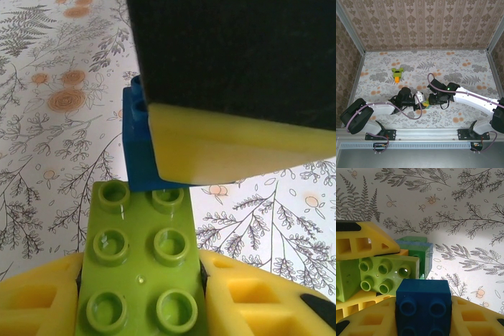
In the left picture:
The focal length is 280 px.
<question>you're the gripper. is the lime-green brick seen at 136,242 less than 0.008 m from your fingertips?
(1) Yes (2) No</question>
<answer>(2) No</answer>
